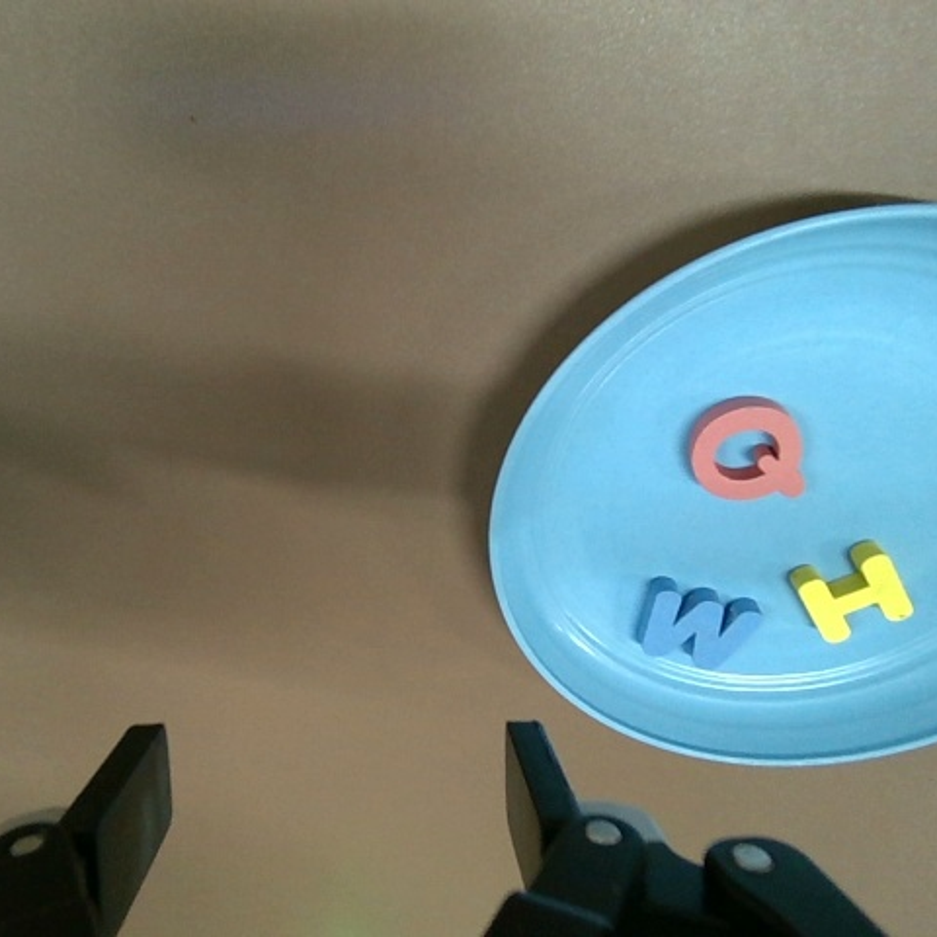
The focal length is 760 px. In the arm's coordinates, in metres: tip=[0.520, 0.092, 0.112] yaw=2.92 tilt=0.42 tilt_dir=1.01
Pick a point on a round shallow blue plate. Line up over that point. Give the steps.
Round shallow blue plate: at (861, 321)
Spot straight below the gripper: (400, 483)
Gap right in the image: about 0.132 m
Gap up in the image: about 0.065 m
Image right, in the arm's axes = (cos(yaw), sin(yaw)) = (cos(2.92), sin(2.92)) = (-0.976, 0.220)
Image up, in the arm's axes = (-sin(yaw), cos(yaw)) = (-0.220, -0.976)
Move = gap right * image right + gap up * image up = 0.132 * (-0.976, 0.220) + 0.065 * (-0.220, -0.976) = (-0.143, -0.034) m
New position = tip + move = (0.520, 0.092) + (-0.143, -0.034) = (0.377, 0.058) m
Distance to move = sqrt((-0.143)^2 + (-0.034)^2) = 0.147 m
Lined up to begin with (within 0.02 m)? 0.147 >= 0.02, so no
